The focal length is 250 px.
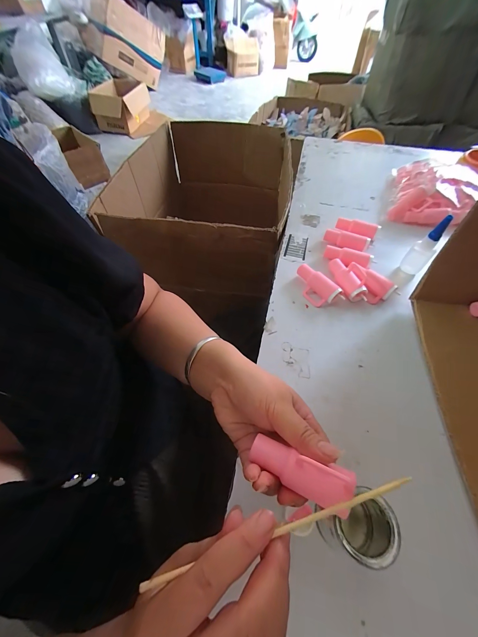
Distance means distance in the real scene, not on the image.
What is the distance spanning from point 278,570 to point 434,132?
6.184 feet

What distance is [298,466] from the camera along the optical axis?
0.18 metres

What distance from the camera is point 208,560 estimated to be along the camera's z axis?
0.437 feet

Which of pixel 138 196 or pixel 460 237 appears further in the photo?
pixel 138 196

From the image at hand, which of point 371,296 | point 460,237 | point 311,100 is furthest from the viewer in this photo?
point 311,100

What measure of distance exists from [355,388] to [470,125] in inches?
74.42

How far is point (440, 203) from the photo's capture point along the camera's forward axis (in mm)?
500

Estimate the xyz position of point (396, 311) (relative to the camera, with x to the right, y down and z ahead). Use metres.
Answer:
(0.248, -0.010, 0.394)

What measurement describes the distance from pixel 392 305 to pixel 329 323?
11.0 cm

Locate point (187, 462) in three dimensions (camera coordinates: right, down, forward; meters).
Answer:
(-0.072, 0.202, 0.348)

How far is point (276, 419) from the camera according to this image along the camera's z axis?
0.661 feet

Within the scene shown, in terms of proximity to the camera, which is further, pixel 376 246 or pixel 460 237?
pixel 376 246

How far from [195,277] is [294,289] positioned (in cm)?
28.3

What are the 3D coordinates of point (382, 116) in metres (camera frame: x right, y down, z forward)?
(0.767, -1.080, 1.330)

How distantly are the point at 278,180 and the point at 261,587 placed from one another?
3.287ft

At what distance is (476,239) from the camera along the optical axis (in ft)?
1.09

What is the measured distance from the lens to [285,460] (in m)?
0.19

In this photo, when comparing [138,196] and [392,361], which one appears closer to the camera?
[392,361]

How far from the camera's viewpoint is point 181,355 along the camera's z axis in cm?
29.6

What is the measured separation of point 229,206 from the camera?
38.63 inches

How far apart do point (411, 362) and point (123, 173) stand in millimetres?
763

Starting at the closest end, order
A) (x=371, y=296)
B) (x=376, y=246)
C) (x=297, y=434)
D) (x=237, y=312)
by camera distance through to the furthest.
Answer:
(x=297, y=434), (x=371, y=296), (x=376, y=246), (x=237, y=312)

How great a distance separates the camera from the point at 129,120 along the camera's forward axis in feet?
7.21
